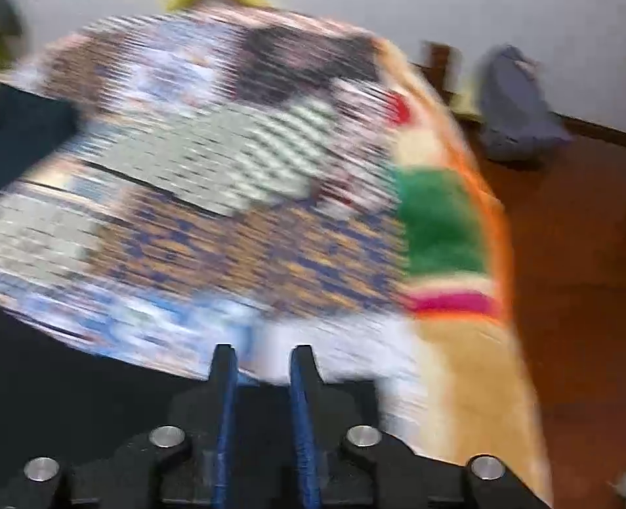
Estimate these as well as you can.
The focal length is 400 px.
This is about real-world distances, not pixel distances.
Measured point to point, pixel (x=582, y=373) and pixel (x=163, y=471) are 1133 mm apart.
Pixel (x=582, y=373) lies at roughly 874 mm from the camera.
Pixel (x=472, y=358) lies at roughly 272 mm from the camera.
The camera is separated from pixel (x=501, y=37) by 1311 mm.
The range from the camera to pixel (x=388, y=186) is 401 mm.
Pixel (x=405, y=295) appears at a camera distance of 323 mm.
